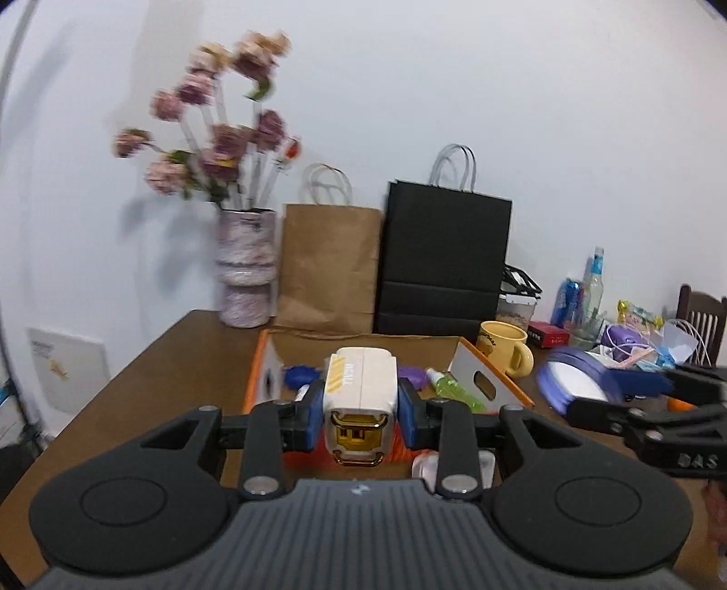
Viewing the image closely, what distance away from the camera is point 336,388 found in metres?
0.14

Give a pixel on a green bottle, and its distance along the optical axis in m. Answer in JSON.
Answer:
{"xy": [455, 388], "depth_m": 0.482}

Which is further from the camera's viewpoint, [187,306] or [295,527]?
[187,306]

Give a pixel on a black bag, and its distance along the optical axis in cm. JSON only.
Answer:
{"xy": [445, 263], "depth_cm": 66.2}

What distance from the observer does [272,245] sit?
2.185 ft

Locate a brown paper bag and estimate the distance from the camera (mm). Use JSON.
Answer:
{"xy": [330, 267], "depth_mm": 696}

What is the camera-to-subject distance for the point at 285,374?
1.609 feet

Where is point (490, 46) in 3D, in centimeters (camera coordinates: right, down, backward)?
(31.9, -63.7, -61.8)

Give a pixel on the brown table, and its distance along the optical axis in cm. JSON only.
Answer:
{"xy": [182, 363], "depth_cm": 50.2}

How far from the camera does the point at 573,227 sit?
2.493 feet

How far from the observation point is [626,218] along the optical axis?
2.479ft

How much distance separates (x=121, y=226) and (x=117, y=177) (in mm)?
132

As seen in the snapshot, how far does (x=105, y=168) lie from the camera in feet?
2.14

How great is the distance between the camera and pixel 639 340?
579mm

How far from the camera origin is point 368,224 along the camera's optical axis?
2.240 feet

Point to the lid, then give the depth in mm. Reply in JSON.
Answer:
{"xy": [575, 379], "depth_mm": 188}

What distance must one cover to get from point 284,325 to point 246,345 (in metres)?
0.12

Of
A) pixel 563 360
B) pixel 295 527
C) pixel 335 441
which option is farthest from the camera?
pixel 563 360

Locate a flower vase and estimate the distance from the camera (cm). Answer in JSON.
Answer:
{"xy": [248, 267], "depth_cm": 63.5}

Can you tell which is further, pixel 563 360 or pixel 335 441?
pixel 563 360

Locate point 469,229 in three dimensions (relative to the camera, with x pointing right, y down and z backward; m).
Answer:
(0.214, -0.147, -0.644)

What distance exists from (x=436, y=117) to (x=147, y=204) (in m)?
0.72

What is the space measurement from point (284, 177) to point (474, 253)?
0.44m
